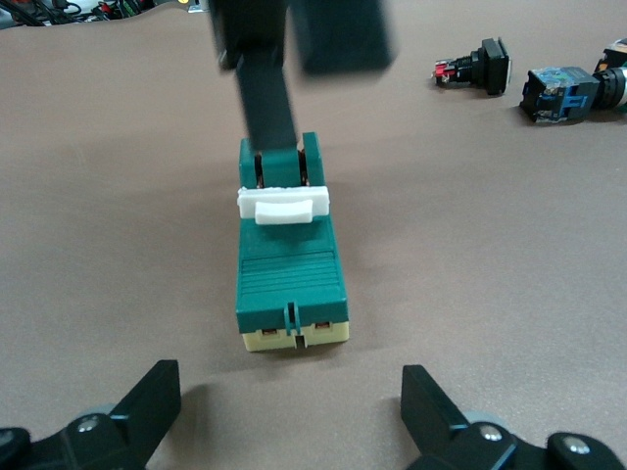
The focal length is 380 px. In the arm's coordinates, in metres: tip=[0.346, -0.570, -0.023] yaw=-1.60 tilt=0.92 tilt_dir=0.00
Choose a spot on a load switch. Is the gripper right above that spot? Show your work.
Load switch: at (289, 279)
Where the gripper would land: (292, 382)
Offset right in the picture ≈ 0.002 m
Offset up in the picture ≈ 0.022 m
Picture right, in the arm's axes = (cos(yaw), sin(yaw)) = (cos(-1.60), sin(-1.60)) = (-0.029, -1.000)
Picture up, in the arm's axes = (-sin(yaw), cos(yaw)) = (1.000, -0.029)
Move = offset right × picture right + offset up × picture up = 0.002 × (-0.029, -1.000) + 0.022 × (1.000, -0.029) = (0.022, -0.003) m
Goal = tip + move = (0.346, -0.570) + (0.022, -0.003) = (0.368, -0.573) m
Distance to move = √(0.022² + (-0.003)²) = 0.022 m
Lined up (within 0.02 m)? 0.022 ≥ 0.02, so no
